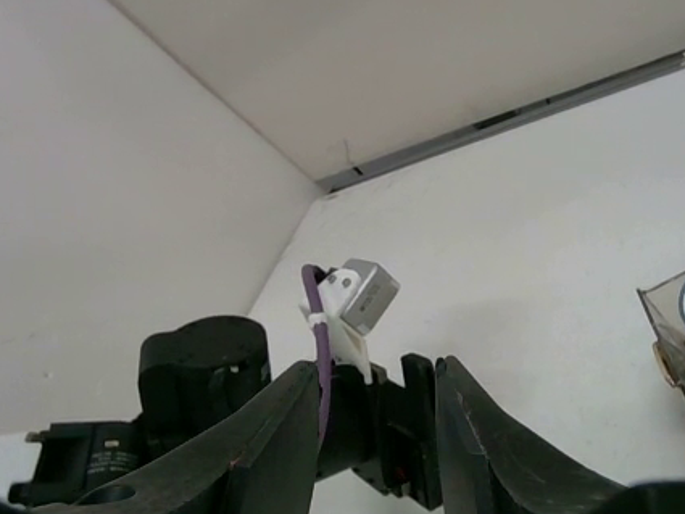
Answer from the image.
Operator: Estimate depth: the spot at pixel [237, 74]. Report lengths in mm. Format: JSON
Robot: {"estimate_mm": 948}
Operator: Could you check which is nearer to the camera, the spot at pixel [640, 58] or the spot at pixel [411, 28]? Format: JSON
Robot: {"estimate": "spot at pixel [640, 58]"}
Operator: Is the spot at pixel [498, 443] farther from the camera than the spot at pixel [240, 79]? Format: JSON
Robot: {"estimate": false}
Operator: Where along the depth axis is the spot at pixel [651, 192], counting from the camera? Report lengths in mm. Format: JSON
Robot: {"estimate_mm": 514}
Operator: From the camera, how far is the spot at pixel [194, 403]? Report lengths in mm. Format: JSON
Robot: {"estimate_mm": 345}
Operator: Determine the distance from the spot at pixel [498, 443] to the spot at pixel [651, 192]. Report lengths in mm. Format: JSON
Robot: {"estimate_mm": 493}
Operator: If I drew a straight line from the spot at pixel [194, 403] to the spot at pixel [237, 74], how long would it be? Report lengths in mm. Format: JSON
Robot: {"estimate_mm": 696}
